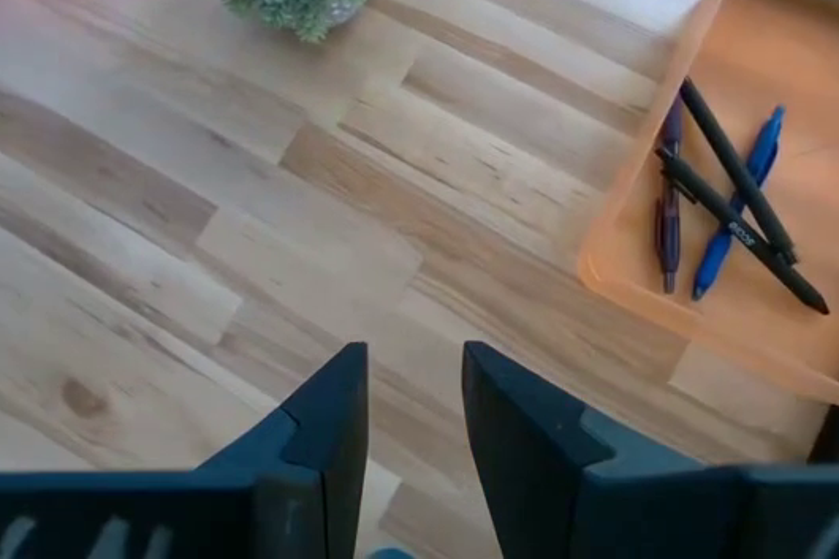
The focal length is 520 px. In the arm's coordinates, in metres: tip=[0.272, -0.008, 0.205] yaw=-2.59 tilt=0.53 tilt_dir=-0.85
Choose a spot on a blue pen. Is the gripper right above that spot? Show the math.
Blue pen: pixel (765, 149)
Spot straight below the gripper: (425, 361)
Error right in the picture ≈ 0.220 m
Error up in the picture ≈ 0.134 m
Picture right, in the arm's axes = (cos(yaw), sin(yaw)) = (cos(-2.59), sin(-2.59)) = (-0.852, -0.524)
Picture up, in the arm's axes = (-sin(yaw), cos(yaw)) = (0.524, -0.852)
Move = error right × picture right + error up × picture up = 0.220 × (-0.852, -0.524) + 0.134 × (0.524, -0.852) = (-0.117, -0.229) m
Target = tip + move = (0.272, -0.008) + (-0.117, -0.229) = (0.155, -0.237) m
Length of the move = √((-0.117)² + (-0.229)²) = 0.257 m
Lined up (within 0.02 m)? 0.257 ≥ 0.02, so no
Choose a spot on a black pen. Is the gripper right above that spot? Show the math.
Black pen: pixel (698, 192)
Spot straight below the gripper: (425, 361)
Error right in the picture ≈ 0.166 m
Error up in the picture ≈ 0.101 m
Picture right, in the arm's axes = (cos(yaw), sin(yaw)) = (cos(-2.59), sin(-2.59)) = (-0.852, -0.524)
Picture up, in the arm's axes = (-sin(yaw), cos(yaw)) = (0.524, -0.852)
Move = error right × picture right + error up × picture up = 0.166 × (-0.852, -0.524) + 0.101 × (0.524, -0.852) = (-0.089, -0.173) m
Target = tip + move = (0.272, -0.008) + (-0.089, -0.173) = (0.183, -0.181) m
Length of the move = √((-0.089)² + (-0.173)²) = 0.195 m
Lined up (within 0.02 m)? 0.195 ≥ 0.02, so no
